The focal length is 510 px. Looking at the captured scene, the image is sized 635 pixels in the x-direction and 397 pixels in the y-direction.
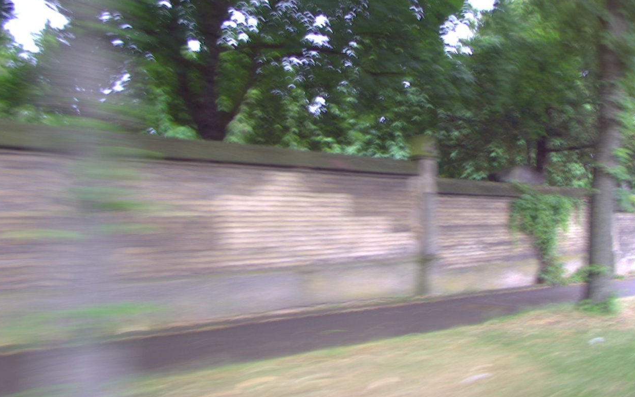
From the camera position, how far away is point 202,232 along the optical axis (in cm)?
741

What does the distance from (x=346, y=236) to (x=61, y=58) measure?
252 inches

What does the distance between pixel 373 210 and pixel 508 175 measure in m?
5.11

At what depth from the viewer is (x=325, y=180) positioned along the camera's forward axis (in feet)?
28.8

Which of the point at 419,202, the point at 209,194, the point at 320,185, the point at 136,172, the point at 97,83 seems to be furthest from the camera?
the point at 419,202

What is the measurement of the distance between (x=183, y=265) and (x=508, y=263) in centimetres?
806

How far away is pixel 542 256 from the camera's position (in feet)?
42.4

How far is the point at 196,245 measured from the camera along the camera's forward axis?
288 inches

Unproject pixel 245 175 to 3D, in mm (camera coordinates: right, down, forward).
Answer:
(-1090, -329, 7835)

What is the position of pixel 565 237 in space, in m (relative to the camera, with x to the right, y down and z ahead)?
(6.87, 1.02, 13.68)

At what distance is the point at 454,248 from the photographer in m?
10.8

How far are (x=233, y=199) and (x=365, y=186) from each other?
8.82 feet

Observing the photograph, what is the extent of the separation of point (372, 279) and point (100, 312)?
4.67 metres

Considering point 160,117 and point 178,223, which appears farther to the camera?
point 160,117

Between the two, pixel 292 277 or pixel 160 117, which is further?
pixel 160 117

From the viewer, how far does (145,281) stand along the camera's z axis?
22.4 ft

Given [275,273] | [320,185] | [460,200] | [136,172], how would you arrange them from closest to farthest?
[136,172] < [275,273] < [320,185] < [460,200]

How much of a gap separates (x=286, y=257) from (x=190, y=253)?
5.31 feet

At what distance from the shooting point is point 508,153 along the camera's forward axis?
19.9 m

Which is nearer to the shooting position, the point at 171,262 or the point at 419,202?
the point at 171,262

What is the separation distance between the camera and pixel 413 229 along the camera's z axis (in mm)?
10027

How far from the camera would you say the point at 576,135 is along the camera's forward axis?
1579cm

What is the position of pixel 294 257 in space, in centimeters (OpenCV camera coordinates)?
(-36, 92, 827)
